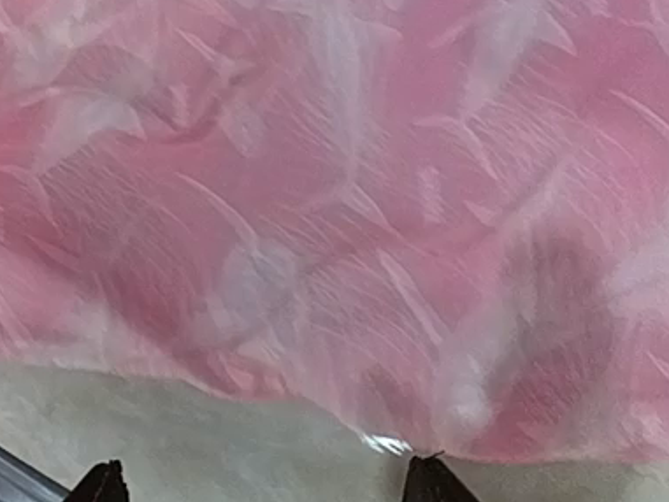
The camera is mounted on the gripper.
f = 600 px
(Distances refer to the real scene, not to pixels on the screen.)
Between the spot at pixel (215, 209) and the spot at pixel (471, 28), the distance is 139 mm.
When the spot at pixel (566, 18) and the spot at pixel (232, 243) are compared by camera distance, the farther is the spot at pixel (232, 243).
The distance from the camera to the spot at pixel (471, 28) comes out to 238 mm.
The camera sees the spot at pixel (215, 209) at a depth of 268 mm.
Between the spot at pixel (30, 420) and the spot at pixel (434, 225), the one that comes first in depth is the spot at pixel (434, 225).
